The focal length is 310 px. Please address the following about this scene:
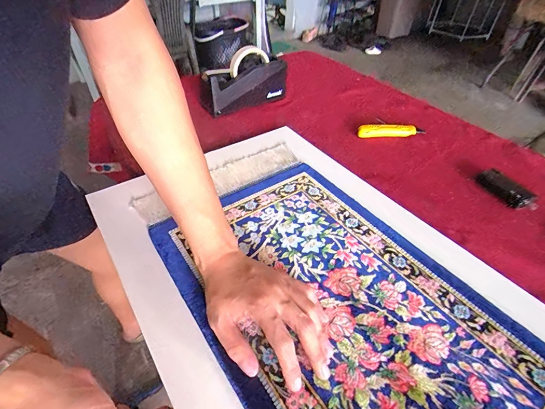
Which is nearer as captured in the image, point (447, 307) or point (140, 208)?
point (447, 307)

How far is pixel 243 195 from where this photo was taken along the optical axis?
19.56 inches

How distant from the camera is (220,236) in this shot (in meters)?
0.349

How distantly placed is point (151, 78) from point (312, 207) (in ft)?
0.931

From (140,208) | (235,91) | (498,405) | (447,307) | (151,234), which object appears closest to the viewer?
(498,405)

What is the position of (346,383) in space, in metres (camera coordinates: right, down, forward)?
(0.072, 0.175, 0.299)

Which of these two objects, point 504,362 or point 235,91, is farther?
point 235,91

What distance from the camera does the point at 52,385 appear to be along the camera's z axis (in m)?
0.244

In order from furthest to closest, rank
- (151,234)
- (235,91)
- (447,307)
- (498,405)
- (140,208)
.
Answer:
(235,91)
(140,208)
(151,234)
(447,307)
(498,405)

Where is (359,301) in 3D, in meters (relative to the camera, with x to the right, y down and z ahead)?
(0.103, 0.115, 0.364)

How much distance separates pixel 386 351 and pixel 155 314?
0.257 metres

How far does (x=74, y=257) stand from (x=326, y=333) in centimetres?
60.9

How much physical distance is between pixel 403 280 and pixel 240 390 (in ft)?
0.758

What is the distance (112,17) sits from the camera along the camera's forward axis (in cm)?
26.9

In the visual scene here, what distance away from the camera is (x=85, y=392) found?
250 mm

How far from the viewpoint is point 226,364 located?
12.10 inches

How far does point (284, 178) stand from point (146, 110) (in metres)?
0.277

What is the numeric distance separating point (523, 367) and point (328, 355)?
200mm

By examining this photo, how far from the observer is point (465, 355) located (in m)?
0.322

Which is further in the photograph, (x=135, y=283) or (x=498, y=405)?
(x=135, y=283)

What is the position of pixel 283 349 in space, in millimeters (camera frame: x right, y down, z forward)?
(10, 134, 285)

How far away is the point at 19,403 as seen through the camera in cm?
23.3

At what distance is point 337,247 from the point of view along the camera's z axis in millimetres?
422
